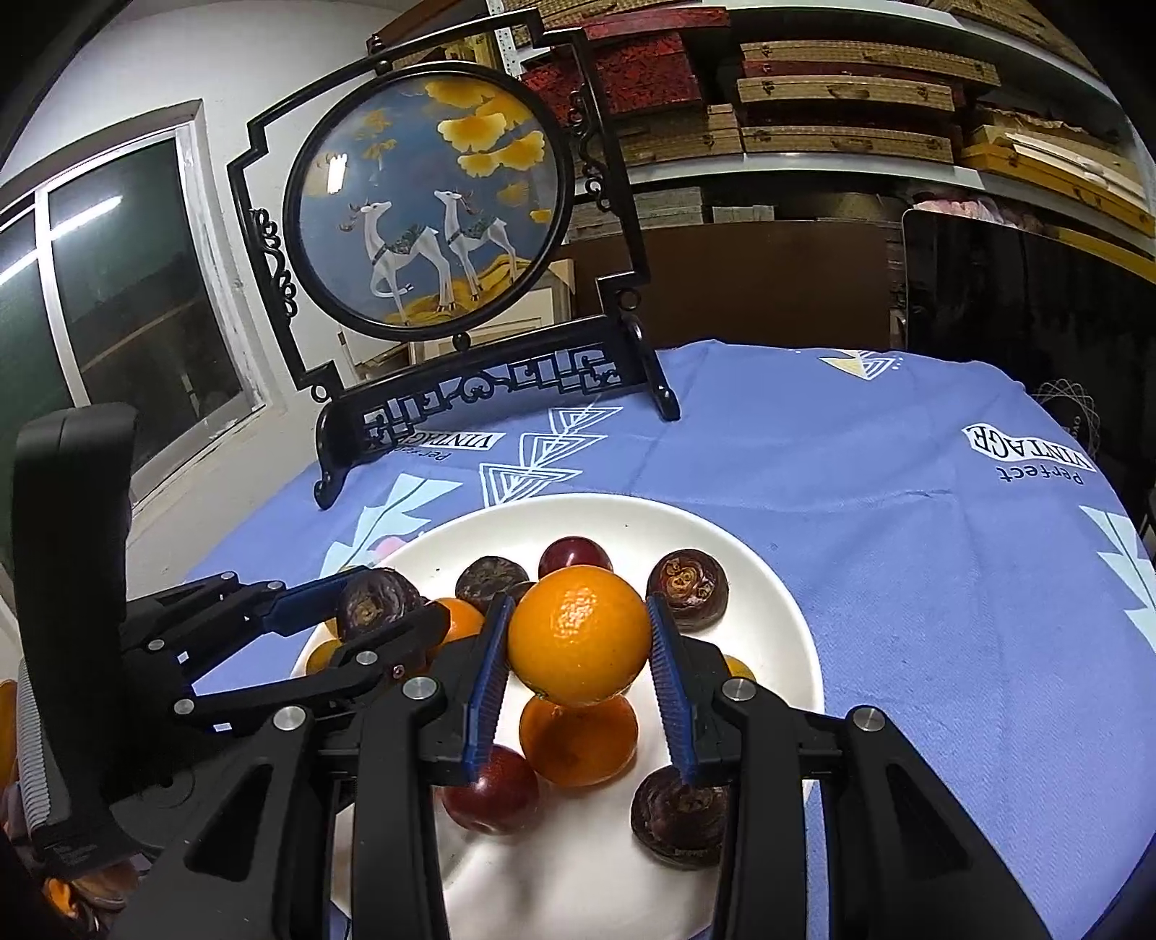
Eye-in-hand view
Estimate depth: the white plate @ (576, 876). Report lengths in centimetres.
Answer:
12.2cm
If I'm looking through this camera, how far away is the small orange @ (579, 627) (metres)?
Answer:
0.100m
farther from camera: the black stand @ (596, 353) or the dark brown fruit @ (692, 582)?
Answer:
the black stand
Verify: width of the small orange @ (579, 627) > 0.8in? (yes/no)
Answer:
yes
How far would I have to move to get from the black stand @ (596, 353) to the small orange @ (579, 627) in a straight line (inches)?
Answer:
15.7in
